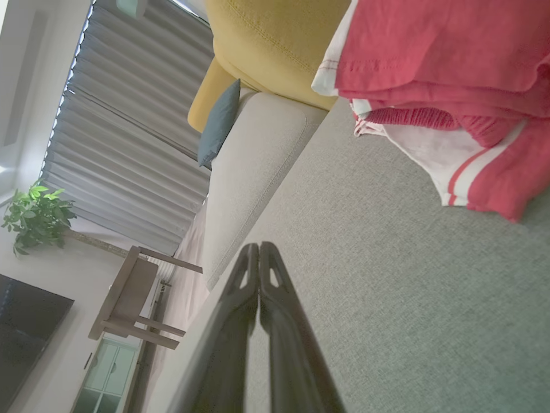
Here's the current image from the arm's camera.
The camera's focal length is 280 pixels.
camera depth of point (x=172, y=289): 305 cm
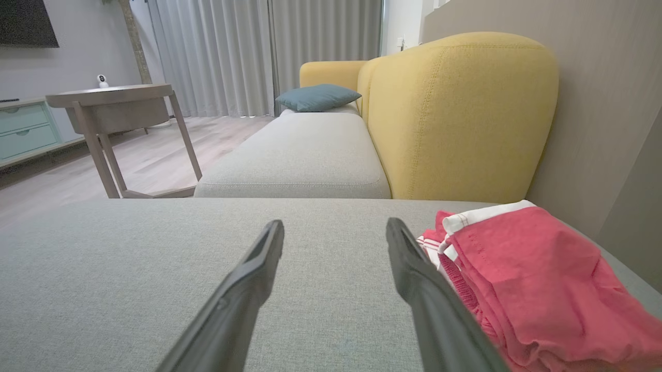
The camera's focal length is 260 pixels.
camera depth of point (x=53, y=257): 35 cm
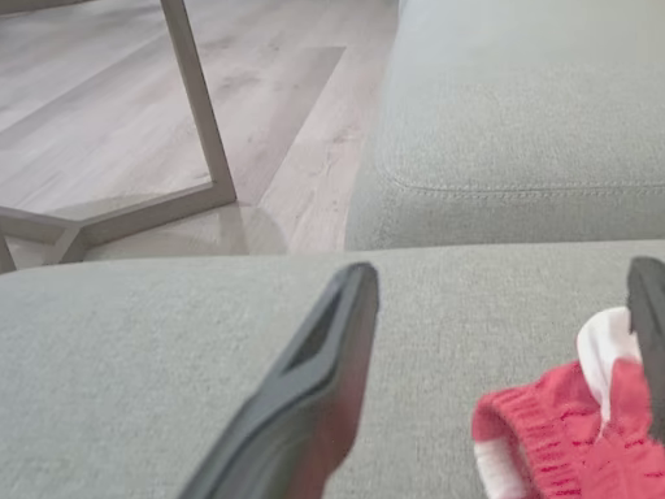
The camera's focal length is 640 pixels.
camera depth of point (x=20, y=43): 265 cm
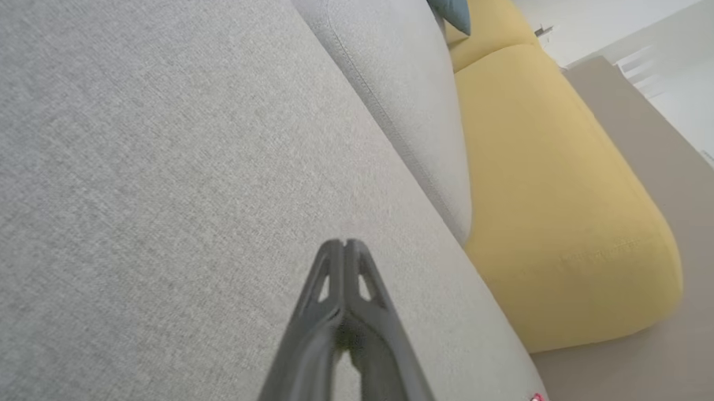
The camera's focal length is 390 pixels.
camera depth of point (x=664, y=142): 119 cm
